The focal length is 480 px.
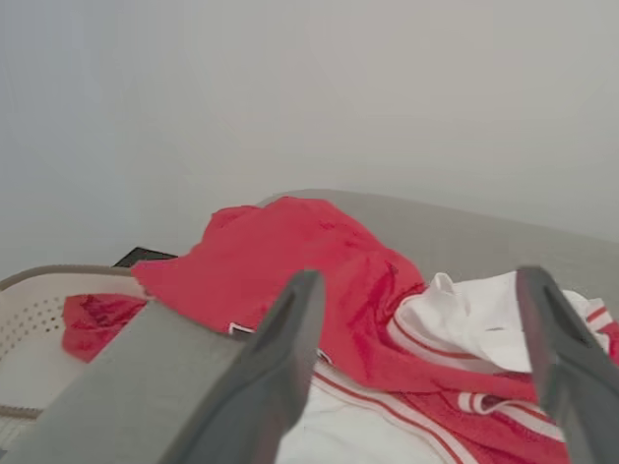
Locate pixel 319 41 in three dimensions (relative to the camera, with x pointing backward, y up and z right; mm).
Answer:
(-607, 239, 10)

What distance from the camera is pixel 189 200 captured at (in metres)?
0.858

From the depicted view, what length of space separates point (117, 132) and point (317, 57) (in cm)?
36.9

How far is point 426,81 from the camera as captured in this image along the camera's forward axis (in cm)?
58.3

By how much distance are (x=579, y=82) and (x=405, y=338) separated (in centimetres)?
41.6

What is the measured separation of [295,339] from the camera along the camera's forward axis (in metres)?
0.085

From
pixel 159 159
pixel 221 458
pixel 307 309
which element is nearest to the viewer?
pixel 221 458

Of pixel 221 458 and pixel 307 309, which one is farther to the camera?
pixel 307 309

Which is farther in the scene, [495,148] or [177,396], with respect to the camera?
[495,148]

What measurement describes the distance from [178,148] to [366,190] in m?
0.300

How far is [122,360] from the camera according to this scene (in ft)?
1.256

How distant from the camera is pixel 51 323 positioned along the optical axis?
816mm

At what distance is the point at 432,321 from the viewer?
0.277 metres

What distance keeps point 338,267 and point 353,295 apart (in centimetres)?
2.7

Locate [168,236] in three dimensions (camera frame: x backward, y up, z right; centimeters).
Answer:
(-93.1, -0.6, -24.0)

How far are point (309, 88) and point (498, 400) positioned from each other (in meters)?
0.489

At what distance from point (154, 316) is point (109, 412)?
8.4 cm

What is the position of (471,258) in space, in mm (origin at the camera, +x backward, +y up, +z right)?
(-423, -25, 145)

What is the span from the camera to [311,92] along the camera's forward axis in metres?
0.654

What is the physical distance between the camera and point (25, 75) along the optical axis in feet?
2.318

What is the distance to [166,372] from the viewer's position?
36.5 centimetres

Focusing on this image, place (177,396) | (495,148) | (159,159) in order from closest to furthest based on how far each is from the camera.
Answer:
(177,396) < (495,148) < (159,159)

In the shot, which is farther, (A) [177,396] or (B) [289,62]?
(B) [289,62]
